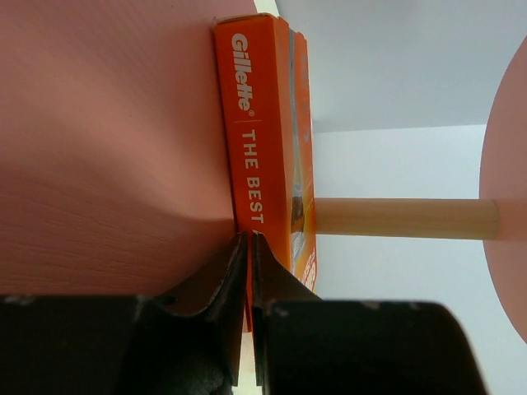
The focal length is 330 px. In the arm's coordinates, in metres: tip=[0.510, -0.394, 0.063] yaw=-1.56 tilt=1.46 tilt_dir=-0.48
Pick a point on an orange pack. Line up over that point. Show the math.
Orange pack: at (262, 55)
Where the gripper would land: (234, 238)
Error right in the picture ≈ -0.033 m (as if seen from straight overhead; perspective puts the point's pixel right of the landing spot)
Error up in the picture ≈ 0.069 m
Picture right, in the arm's axes = (cos(yaw), sin(yaw)) = (cos(-1.56), sin(-1.56)) = (0.011, -1.000)
Picture up, in the arm's axes = (-sin(yaw), cos(yaw)) = (1.000, 0.011)
Move = error right × picture right + error up × picture up = -0.033 × (0.011, -1.000) + 0.069 × (1.000, 0.011) = (0.069, 0.034) m
New position = tip + move = (0.510, -0.394) + (0.069, 0.034) = (0.579, -0.360) m
Length of the move = √(0.069² + 0.034²) = 0.077 m
Lined up already (within 0.02 m)? 0.077 ≥ 0.02, so no
